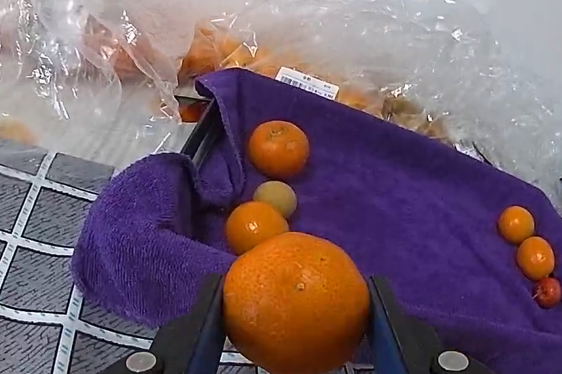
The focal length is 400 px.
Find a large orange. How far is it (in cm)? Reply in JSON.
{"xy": [296, 293], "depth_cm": 9.9}
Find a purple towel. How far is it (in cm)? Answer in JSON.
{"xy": [413, 208], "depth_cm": 30.3}
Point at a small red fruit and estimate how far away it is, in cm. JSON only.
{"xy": [547, 290], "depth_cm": 25.4}
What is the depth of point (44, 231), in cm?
17.1
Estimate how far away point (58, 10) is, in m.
0.241
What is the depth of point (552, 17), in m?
0.430
